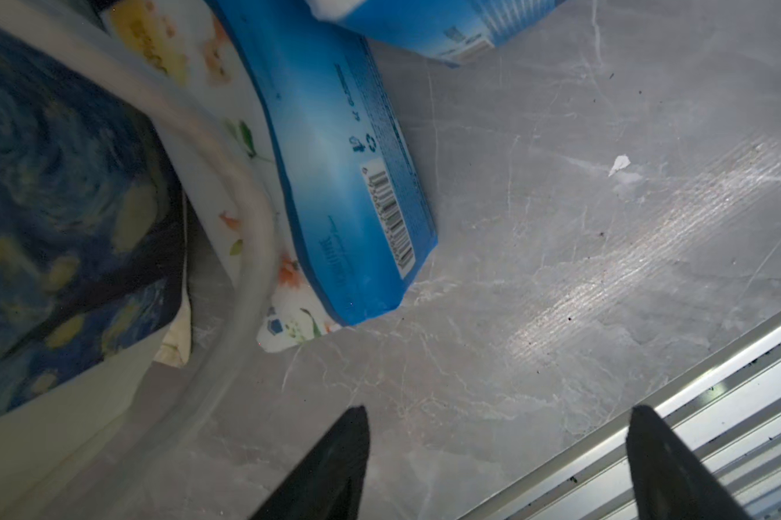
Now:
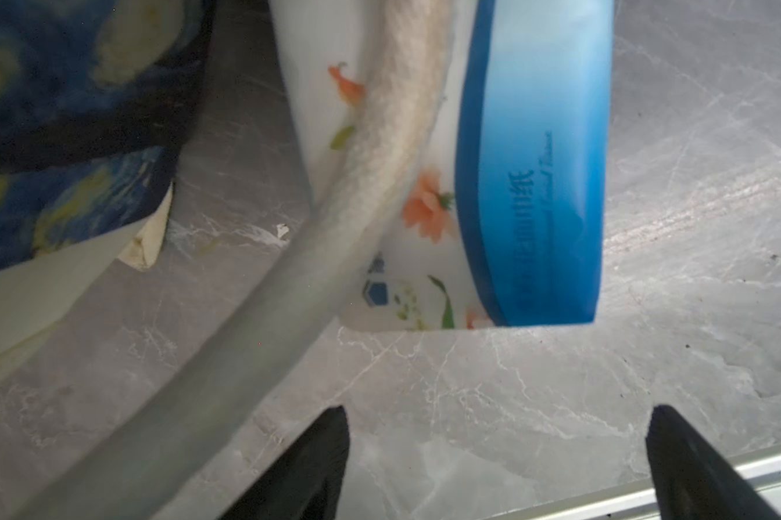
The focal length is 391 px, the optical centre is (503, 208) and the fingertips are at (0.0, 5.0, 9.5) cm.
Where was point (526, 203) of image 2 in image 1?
[332, 254]
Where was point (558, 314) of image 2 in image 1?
[371, 310]
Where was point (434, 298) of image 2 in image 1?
[306, 320]
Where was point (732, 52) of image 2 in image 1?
[514, 107]
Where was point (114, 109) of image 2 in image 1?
[129, 264]
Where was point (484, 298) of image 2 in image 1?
[329, 312]
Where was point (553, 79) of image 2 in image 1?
[323, 186]
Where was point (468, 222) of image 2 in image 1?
[308, 273]
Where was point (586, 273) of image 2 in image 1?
[377, 283]
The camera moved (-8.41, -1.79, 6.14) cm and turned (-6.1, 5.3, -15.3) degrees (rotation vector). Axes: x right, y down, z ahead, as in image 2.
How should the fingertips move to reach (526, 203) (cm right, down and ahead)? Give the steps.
In image 1: (332, 254)
Lens distortion: small
With the camera's turn undone = (332, 254) rotated by (6.1, -5.3, 15.3) degrees = (287, 160)
Parallax in x = 287 - 526 = -239 px
Pixels from centre = 287 - 503 = -216 px
Depth = (focal length * move right - pixels from centre * move ahead) / parallax = (391 * (-8.41) - (-216) * 6.14) / (-239) = (-3288.31 - (-1326.24)) / (-239) = -1962.07 / (-239) = 8.2 cm
Right of the camera = (x - centre x) * depth / focal length = (526 - 503) * 8.2 / 391 = 0.5 cm
Down from the camera = (y - centre y) * depth / focal length = (203 - 208) * 8.2 / 391 = -0.1 cm
From the fingertips = (right, down, depth) - fingertips = (0.5, -0.1, 8.2) - (0.0, 5.0, 9.5) = (0.5, -5.1, -1.3) cm
Between the fingers? no
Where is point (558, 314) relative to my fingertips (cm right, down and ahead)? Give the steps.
In image 1: (371, 310)
Lens distortion: small
With the camera's turn undone = (371, 310) rotated by (6.1, -5.3, 15.3) degrees = (315, 226)
Parallax in x = 315 - 558 = -243 px
Pixels from centre = 315 - 503 = -188 px
Depth = (focal length * move right - pixels from centre * move ahead) / parallax = (391 * (-8.41) - (-188) * 6.14) / (-243) = (-3288.31 - (-1154.32)) / (-243) = -2133.99 / (-243) = 8.8 cm
Right of the camera = (x - centre x) * depth / focal length = (558 - 503) * 8.8 / 391 = 1.2 cm
Down from the camera = (y - centre y) * depth / focal length = (314 - 208) * 8.8 / 391 = 2.4 cm
From the fingertips = (right, down, depth) - fingertips = (1.2, 2.4, 8.8) - (0.0, 5.0, 9.5) = (1.2, -2.6, -0.7) cm
Between the fingers? no
